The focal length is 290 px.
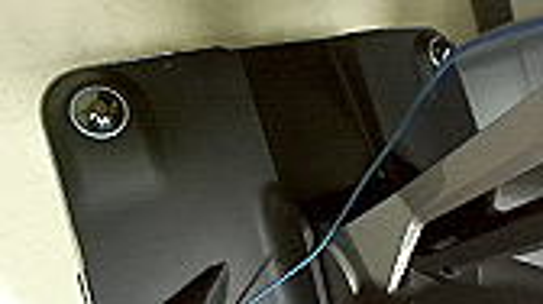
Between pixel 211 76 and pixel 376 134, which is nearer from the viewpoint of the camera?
pixel 211 76

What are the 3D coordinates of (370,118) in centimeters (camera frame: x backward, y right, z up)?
(-45.9, 15.4, 5.3)

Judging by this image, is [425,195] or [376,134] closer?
[425,195]

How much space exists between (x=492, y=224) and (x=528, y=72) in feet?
1.636

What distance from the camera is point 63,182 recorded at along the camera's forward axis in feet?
0.968

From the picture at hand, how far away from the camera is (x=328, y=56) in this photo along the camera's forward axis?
0.487 meters

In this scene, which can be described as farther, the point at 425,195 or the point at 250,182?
the point at 250,182

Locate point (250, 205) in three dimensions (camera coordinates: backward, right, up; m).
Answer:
(-0.350, -0.025, -0.064)

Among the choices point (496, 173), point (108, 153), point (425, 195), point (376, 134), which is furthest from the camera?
point (376, 134)

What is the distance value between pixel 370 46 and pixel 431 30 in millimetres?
148

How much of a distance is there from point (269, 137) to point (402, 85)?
0.807 ft

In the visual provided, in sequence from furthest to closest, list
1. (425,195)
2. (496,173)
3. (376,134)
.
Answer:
(376,134) > (425,195) > (496,173)

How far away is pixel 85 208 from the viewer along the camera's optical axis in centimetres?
30.1

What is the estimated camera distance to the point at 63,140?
296mm

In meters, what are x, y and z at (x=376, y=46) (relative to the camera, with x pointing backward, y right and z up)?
(-0.475, 0.170, 0.171)

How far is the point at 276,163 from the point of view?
40.2 cm

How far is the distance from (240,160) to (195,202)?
0.236 ft

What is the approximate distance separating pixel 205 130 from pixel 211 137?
0.011 metres

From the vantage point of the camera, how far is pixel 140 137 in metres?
0.325

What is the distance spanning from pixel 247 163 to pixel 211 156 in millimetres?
43

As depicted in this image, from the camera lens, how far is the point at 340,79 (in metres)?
0.482

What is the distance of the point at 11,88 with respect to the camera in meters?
0.513

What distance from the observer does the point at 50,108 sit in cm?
29.5
